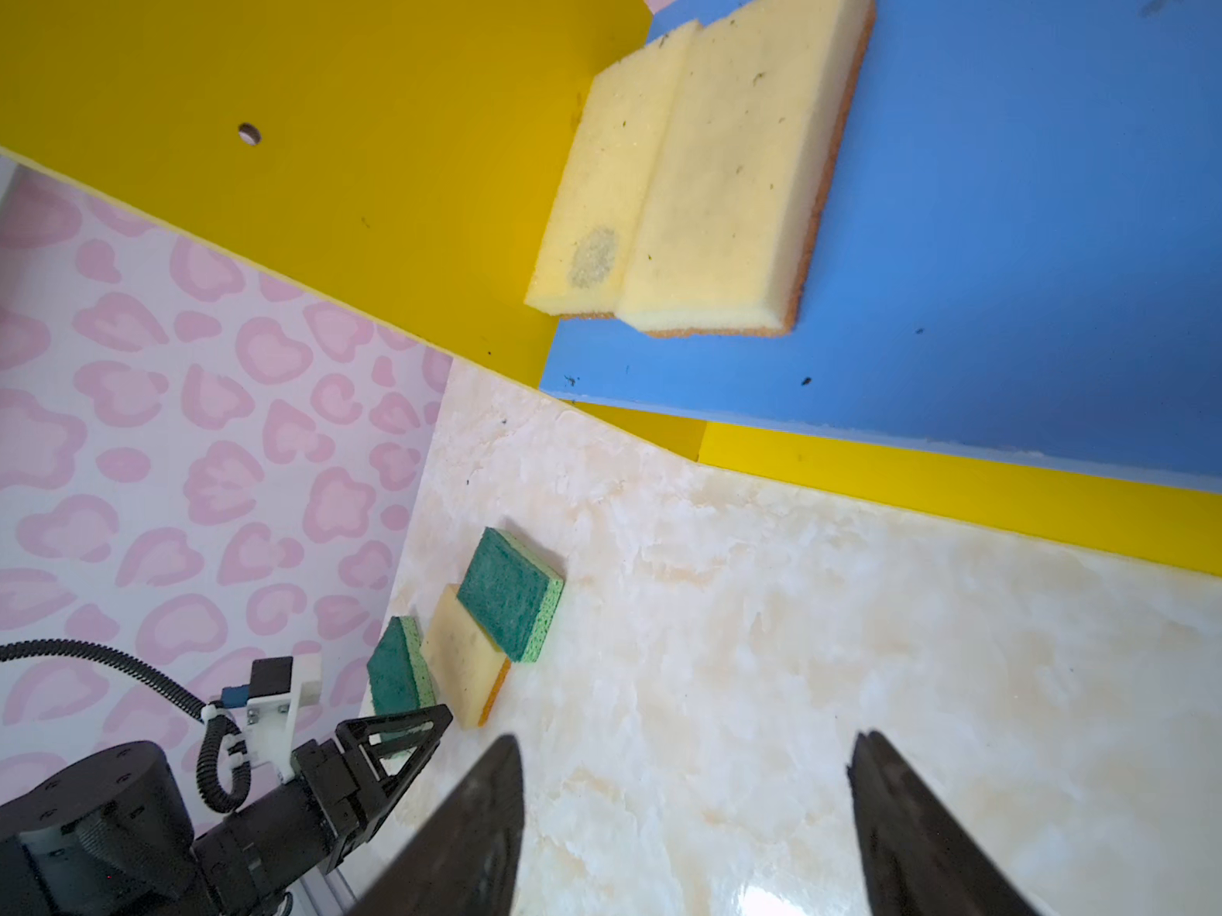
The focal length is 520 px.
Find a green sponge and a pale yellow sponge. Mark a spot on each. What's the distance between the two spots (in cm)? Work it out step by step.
Green sponge: at (511, 588), depth ~ 44.3 cm
Pale yellow sponge: at (629, 104), depth ~ 22.9 cm
Gap across the image ~ 27.6 cm
Depth gap = 44.3 - 22.9 = 21.4 cm
Distance = sqrt(gap across the image**2 + depth gap**2) = sqrt(27.6**2 + 21.4**2) = 34.9 cm
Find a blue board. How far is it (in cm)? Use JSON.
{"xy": [1120, 276], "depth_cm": 11.6}
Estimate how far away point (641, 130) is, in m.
0.22
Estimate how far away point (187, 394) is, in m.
0.56
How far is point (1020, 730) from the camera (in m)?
0.22
